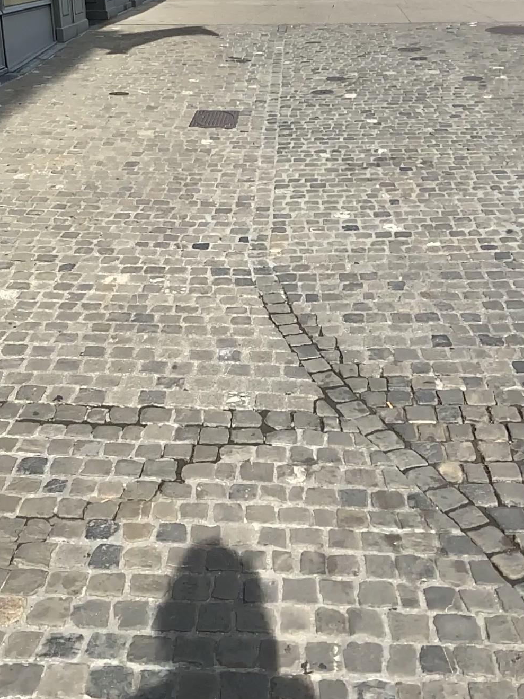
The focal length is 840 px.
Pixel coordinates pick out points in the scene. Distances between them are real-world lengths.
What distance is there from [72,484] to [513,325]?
1912 mm

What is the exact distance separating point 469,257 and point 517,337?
827 millimetres

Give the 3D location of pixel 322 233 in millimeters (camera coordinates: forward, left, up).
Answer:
(4415, -320, 606)

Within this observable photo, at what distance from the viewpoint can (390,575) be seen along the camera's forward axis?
2.25 metres

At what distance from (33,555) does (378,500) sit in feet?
3.24

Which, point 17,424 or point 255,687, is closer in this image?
point 255,687

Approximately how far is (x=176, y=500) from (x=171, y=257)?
6.11 feet

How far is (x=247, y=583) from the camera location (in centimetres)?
222

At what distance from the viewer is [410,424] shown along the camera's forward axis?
288 centimetres

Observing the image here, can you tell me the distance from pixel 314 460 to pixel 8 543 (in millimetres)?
950

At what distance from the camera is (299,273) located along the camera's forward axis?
13.0ft

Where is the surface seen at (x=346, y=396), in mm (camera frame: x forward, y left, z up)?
(3037, -301, -167)

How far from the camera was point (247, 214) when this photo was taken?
4675 mm

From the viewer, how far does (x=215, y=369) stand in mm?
3199

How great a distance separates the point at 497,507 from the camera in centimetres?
250

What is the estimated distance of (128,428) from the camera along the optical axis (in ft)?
9.28

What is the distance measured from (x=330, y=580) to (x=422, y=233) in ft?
8.42

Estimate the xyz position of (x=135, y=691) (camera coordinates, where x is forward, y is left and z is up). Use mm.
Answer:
(1899, 274, -738)

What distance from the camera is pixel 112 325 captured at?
3.49m
